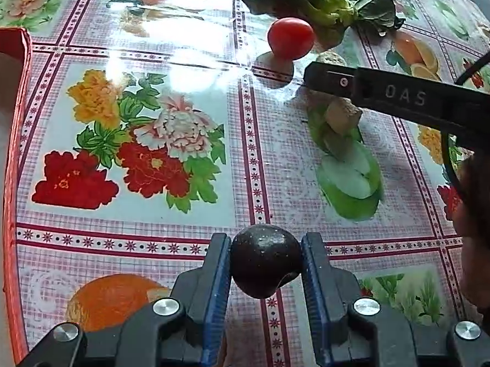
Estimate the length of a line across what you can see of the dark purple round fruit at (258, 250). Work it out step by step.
Real size ≈ 2.5 cm
Opposite edges: (242, 230), (284, 284)
Apparent size = √((284 − 242)² + (284 − 230)²) = 68 px
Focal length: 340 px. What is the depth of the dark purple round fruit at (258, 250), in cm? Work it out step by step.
Depth = focal length × real size ÷ apparent size = 340 × 2.5 ÷ 68 = 12.5 cm
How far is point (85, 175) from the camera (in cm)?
14.3
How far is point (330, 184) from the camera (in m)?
0.19
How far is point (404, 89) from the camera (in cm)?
13.1
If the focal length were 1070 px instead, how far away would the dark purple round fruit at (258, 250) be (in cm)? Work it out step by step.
Depth = focal length × real size ÷ apparent size = 1070 × 2.5 ÷ 68 = 39.3 cm
